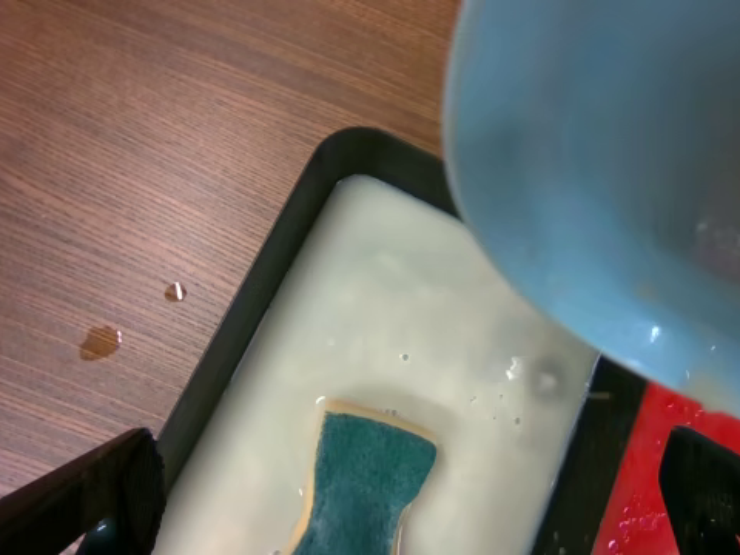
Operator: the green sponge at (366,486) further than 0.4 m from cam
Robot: No.
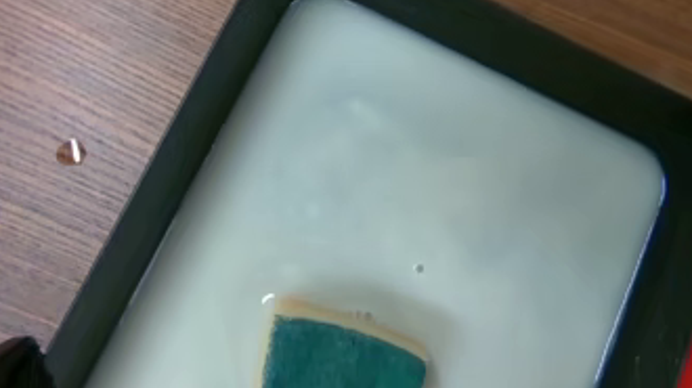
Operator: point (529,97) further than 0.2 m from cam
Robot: Yes.
